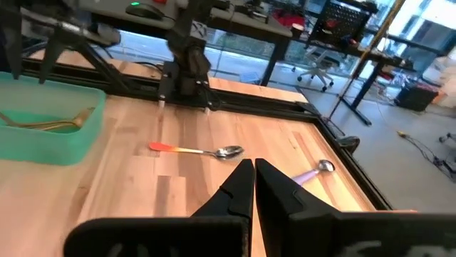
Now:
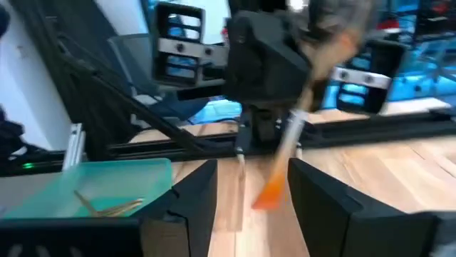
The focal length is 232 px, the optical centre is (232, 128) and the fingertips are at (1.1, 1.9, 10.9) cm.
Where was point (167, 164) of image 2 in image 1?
[100, 95]
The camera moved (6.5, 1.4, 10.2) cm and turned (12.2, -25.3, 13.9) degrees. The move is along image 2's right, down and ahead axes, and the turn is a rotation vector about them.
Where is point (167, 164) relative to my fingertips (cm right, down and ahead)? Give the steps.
Same point in image 1: (100, 95)
Lens distortion: small
With the camera's turn undone = (100, 95) rotated by (-12.2, 25.3, -13.9) degrees = (216, 163)
Disparity in x = 216 − 167 = 49 px
Pixels from centre = 216 − 232 = -16 px
Depth = (focal length × move right − pixels from centre × move ahead) / disparity = (232 × 6.5 − (-16) × 10.2) / 49 = (1508 − (-163.2)) / 49 = 1671.2 / 49 = 34.1 cm
Right of the camera = (x − centre x) × depth / focal length = (167 − 232) × 34.1 / 232 = -9.6 cm
Down from the camera = (y − centre y) × depth / focal length = (164 − 128) × 34.1 / 232 = 5.3 cm
Offset = (right, down, depth) − fingertips = (-9.6, 5.3, 34.1) − (1.1, 1.9, 10.9) = (-10.7, 3.4, 23.2) cm
Between the fingers? no
